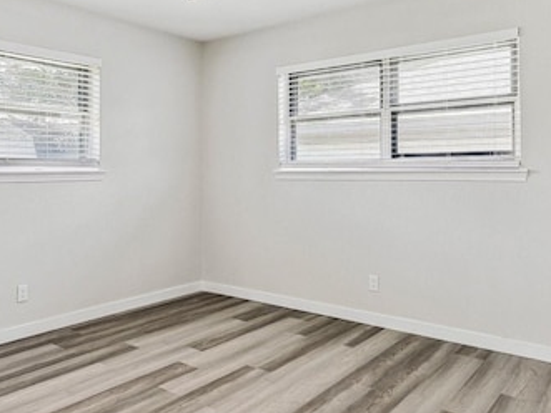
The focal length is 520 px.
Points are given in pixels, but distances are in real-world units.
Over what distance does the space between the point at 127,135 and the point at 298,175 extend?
1.58 m

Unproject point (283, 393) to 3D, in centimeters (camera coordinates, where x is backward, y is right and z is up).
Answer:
(-303, 3, -104)

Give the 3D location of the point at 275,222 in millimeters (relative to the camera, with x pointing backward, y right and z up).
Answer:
(-4900, -21, -138)

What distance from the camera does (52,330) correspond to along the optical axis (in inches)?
157

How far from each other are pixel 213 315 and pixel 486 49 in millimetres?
2958

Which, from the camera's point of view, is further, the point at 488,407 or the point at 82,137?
the point at 82,137

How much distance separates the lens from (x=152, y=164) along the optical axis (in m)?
4.81

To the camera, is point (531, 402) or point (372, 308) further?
point (372, 308)

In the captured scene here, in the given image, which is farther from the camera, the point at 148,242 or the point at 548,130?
the point at 148,242

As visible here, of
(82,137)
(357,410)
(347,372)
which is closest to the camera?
(357,410)

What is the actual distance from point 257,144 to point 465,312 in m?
2.26

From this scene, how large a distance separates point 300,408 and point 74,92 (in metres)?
2.94

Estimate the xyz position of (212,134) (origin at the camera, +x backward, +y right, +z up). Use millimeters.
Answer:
(-5267, -662, 744)

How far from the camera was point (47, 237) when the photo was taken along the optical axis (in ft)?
12.9

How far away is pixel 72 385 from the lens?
9.89 ft

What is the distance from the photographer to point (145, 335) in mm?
3939

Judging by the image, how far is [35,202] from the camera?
3822mm

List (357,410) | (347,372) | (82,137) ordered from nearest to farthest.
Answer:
(357,410)
(347,372)
(82,137)

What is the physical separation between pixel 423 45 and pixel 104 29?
8.50 ft

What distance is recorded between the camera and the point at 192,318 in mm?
4415

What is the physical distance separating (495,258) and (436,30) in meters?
1.69

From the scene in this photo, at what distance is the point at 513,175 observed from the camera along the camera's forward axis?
370 cm

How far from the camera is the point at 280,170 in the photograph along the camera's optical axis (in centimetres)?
482
